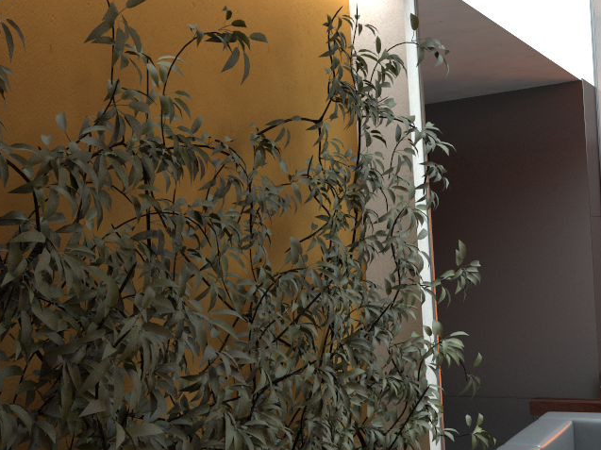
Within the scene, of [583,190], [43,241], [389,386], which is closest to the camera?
[43,241]

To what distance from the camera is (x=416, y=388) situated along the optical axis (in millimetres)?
3079

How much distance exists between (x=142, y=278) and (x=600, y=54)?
5.28 metres

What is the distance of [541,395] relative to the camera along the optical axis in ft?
20.8

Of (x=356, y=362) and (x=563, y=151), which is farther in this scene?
(x=563, y=151)

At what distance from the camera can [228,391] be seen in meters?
1.99

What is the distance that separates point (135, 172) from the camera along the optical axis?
196 centimetres

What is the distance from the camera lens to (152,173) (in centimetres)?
201

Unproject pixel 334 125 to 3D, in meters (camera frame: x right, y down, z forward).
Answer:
(0.14, -0.40, 3.43)

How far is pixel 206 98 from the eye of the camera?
2.72 meters

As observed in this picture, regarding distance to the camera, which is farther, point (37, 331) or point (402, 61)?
point (402, 61)

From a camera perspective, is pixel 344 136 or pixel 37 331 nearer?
pixel 37 331

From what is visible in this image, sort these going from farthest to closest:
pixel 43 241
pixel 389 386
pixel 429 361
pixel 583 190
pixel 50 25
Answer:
pixel 583 190 → pixel 429 361 → pixel 389 386 → pixel 50 25 → pixel 43 241

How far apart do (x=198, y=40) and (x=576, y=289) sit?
15.7ft

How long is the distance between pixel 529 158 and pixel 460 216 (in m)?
0.71

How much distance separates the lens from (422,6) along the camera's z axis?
4177 millimetres

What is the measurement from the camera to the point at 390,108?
127 inches

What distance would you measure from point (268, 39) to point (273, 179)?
0.51 meters

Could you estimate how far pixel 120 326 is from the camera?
1889 millimetres

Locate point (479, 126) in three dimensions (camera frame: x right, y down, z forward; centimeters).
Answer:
(142, -77, 663)

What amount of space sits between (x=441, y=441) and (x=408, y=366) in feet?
1.21

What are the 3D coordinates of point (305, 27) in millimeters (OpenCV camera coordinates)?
(20, -760, 3292)

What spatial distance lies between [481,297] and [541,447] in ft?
6.87
